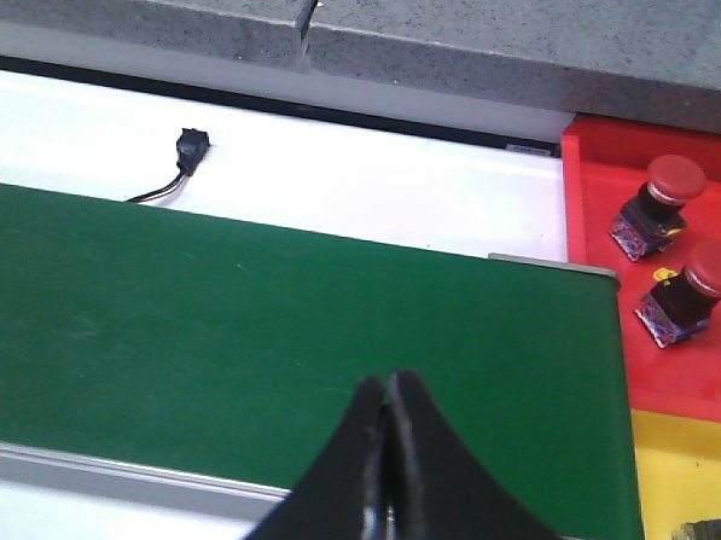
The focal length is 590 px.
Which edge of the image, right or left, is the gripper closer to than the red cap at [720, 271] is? left
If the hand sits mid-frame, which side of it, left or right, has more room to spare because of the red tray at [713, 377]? left
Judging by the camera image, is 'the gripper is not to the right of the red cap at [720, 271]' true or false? true
